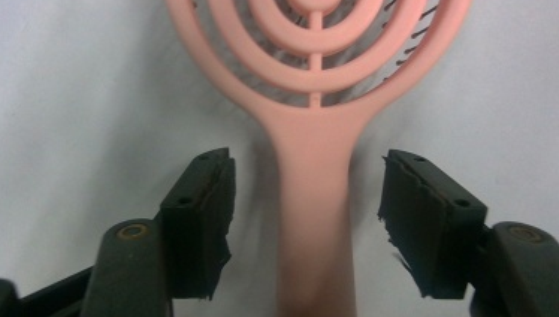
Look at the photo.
Prompt: If I'm looking through this camera, how far away is point (401, 124), in mm?
Response: 116 millimetres

Prompt: Which is at less depth: point (522, 307) or point (337, 168)?
Response: Point (522, 307)

Prompt: Could you work out the distance between point (416, 316) and point (163, 88), in mm?
Response: 130 millimetres

Prompt: Could you estimate how far the pink hairbrush at (313, 231) is from the camera, in mm?
Response: 83 millimetres

